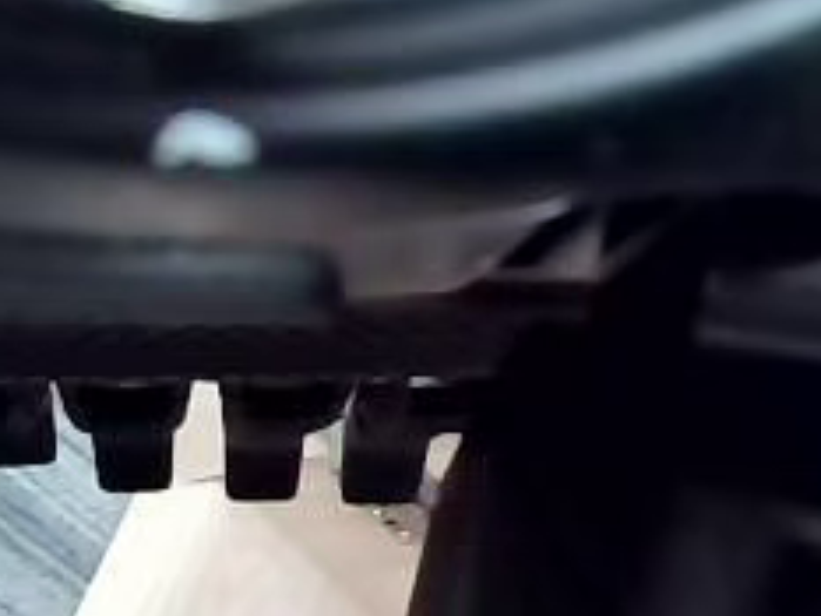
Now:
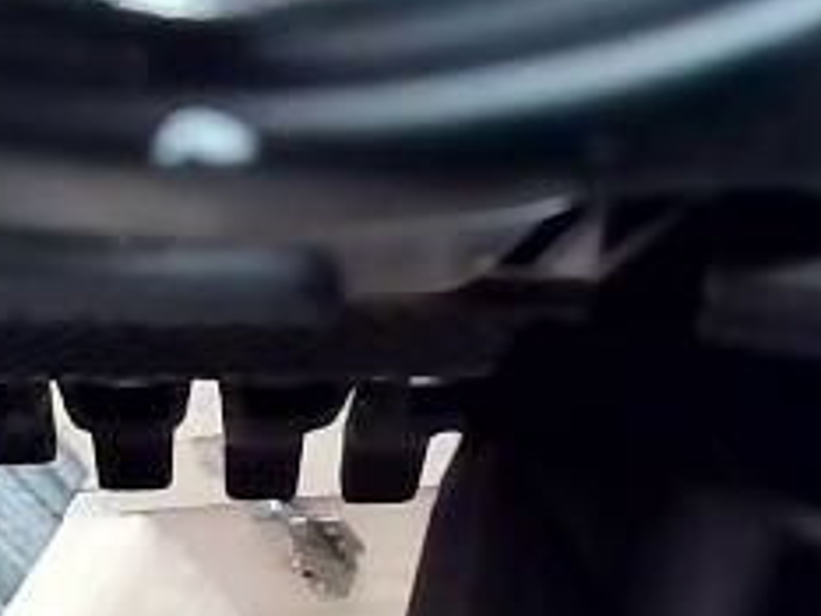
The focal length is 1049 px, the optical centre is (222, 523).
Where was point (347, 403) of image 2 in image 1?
on the gripper
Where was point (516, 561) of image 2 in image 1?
on the gripper
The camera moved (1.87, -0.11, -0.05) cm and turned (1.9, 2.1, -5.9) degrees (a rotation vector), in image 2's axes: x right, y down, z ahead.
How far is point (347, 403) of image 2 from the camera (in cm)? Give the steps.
Match in image 1: it moves with the camera, so can't triangulate
Depth ≈ 10.7 cm
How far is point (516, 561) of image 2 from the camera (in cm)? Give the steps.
Match in image 1: it moves with the camera, so can't triangulate
Depth ≈ 5.7 cm
